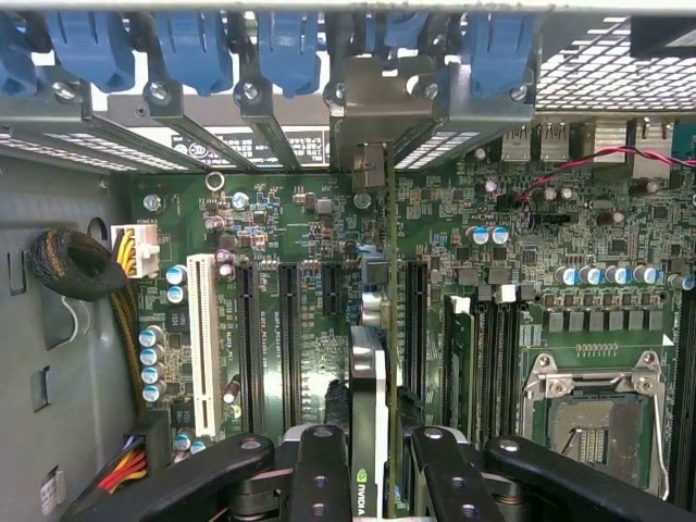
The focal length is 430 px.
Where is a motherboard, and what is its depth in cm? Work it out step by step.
Pixel: (537, 305)
Opposite edges: (140, 290), (678, 332)
Size in pixels = √((678 − 140)² + (332 − 290)²) = 540 px
Actual size ≈ 27.3 cm
Depth = focal length × actual size ÷ size in pixels = 430 × 27.3 ÷ 540 = 21.7 cm
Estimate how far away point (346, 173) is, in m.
0.20
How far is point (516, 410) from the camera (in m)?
0.22
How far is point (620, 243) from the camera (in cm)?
21.4
